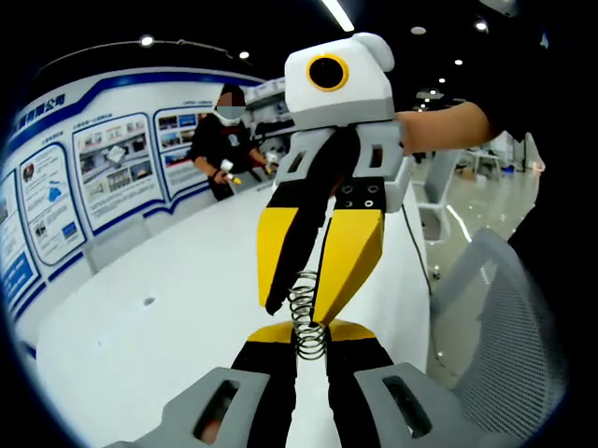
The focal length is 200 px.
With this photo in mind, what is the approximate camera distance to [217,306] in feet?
1.197

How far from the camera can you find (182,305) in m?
0.368

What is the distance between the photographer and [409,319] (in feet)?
0.884

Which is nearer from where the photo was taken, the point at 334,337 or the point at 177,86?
the point at 334,337

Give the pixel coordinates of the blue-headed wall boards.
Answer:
(103, 162)

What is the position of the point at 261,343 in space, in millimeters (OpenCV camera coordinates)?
(-20, 52, 78)

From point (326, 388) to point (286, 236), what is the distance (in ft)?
0.771

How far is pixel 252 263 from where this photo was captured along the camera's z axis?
1.652ft

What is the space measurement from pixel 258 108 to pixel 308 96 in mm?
3426

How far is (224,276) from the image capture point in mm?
464

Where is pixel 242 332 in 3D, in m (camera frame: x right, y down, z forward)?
(-0.108, 0.182, 0.300)

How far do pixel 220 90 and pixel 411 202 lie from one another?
2.984 meters

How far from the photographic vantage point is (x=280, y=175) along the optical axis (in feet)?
0.385

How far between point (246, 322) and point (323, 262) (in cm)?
31.6

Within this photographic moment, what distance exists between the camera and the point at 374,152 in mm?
105

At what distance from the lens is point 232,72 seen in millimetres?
2314

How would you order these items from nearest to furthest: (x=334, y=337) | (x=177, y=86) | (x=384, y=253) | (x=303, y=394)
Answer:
(x=334, y=337)
(x=303, y=394)
(x=384, y=253)
(x=177, y=86)

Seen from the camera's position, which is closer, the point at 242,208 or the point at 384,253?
the point at 384,253
